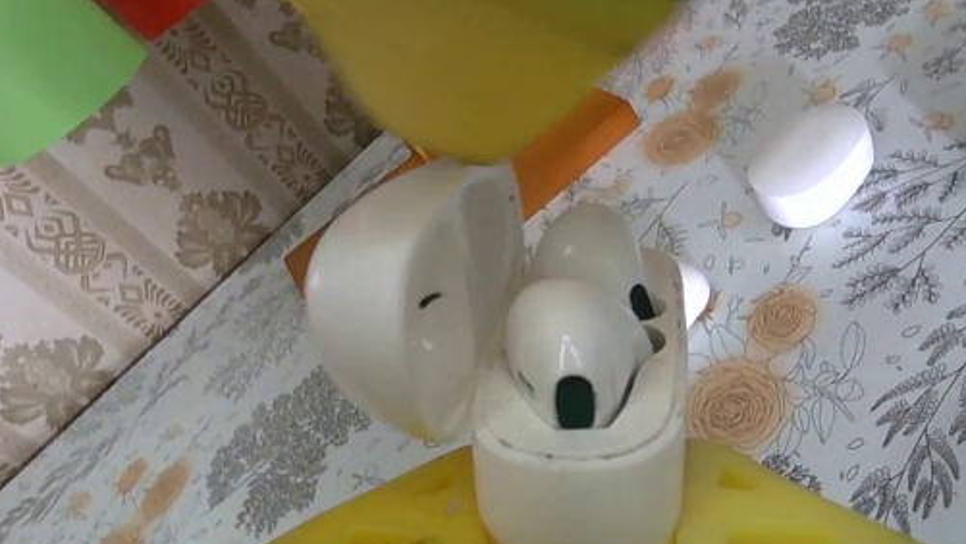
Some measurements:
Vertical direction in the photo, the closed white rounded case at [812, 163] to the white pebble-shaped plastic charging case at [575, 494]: down.
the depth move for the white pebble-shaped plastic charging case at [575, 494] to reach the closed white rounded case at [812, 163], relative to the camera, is farther
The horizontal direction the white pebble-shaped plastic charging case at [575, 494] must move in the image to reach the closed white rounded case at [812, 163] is right.
